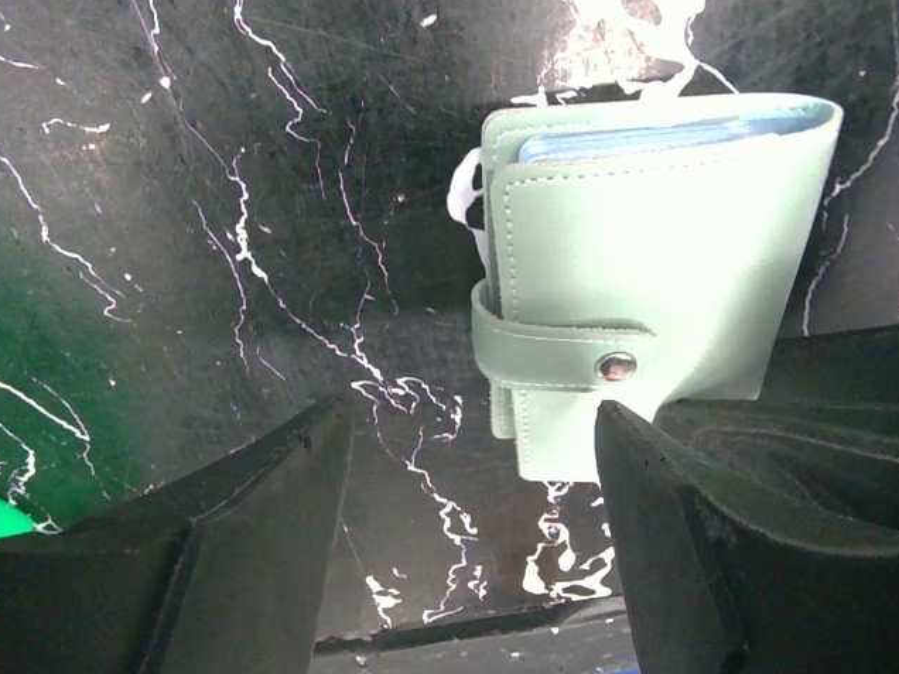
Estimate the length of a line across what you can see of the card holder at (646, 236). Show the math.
True size ≈ 7.5 cm
Edge pixels: (475, 288), (789, 288)
Size in pixels = 789 - 475 = 314 px
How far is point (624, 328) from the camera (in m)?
0.145
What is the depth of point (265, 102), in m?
0.127
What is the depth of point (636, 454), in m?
0.118
